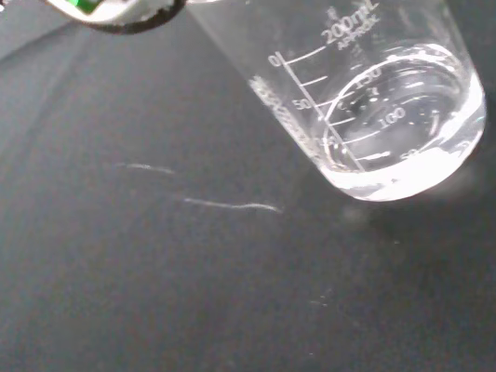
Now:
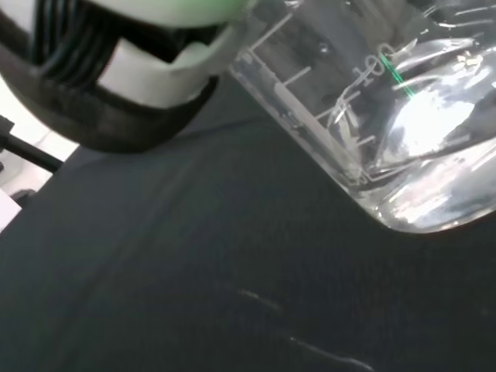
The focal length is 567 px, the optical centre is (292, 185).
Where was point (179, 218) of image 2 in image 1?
[65, 109]
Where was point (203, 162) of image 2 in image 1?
[89, 48]
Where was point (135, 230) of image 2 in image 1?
[20, 132]
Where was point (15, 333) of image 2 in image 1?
out of view
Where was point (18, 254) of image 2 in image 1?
out of view
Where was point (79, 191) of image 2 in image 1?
out of view
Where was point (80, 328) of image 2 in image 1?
out of view
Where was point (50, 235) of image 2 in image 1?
out of view
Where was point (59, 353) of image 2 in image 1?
out of view
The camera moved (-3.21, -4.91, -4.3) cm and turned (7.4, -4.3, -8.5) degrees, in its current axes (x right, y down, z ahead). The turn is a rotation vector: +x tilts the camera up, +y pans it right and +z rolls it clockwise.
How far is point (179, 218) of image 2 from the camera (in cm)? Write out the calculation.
Same point in image 1: (65, 109)
Lens distortion: small
With the camera's turn undone = (65, 109) rotated by (-7.4, 4.3, 8.5) degrees = (123, 155)
Parallax in y = 155 − 218 = -63 px
Pixels from centre = 155 − 185 = -30 px
Depth = (focal length × move down − pixels from centre × move ahead) ÷ parallax = (567 × (-4.91) − (-30) × (-4.3)) ÷ (-63) = (-2783.97 − 129) ÷ (-63) = -2912.97 ÷ (-63) = 46.2 cm
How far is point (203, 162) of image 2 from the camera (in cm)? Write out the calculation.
Same point in image 1: (89, 48)
Lens distortion: small
With the camera's turn undone = (89, 48) rotated by (-7.4, 4.3, 8.5) degrees = (156, 102)
Parallax in y = 102 − 162 = -60 px
Pixels from centre = 102 − 185 = -83 px
Depth = (focal length × move down − pixels from centre × move ahead) ÷ parallax = (567 × (-4.91) − (-83) × (-4.3)) ÷ (-60) = (-2783.97 − 356.9) ÷ (-60) = -3140.87 ÷ (-60) = 52.3 cm
